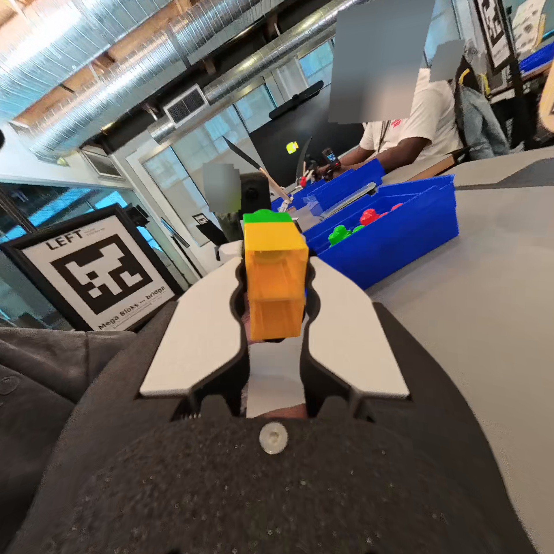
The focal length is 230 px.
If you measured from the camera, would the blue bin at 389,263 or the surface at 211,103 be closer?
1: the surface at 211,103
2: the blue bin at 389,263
2

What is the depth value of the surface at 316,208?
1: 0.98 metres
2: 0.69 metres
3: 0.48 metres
1

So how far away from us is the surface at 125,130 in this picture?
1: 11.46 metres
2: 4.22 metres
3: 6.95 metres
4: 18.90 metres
2

